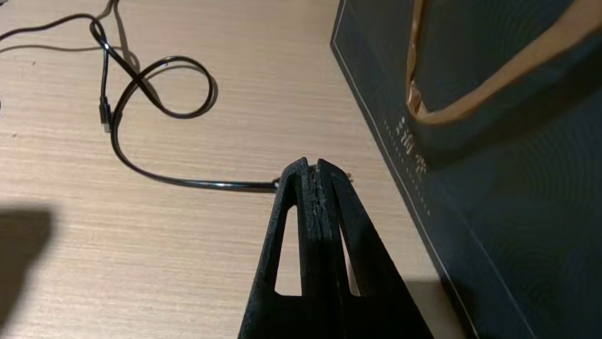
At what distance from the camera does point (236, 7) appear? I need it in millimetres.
about 403 mm
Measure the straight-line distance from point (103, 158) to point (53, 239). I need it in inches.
about 2.7 in
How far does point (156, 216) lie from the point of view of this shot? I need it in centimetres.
about 27.8 cm
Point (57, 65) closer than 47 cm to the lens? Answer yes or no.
yes
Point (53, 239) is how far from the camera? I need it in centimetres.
about 26.0 cm
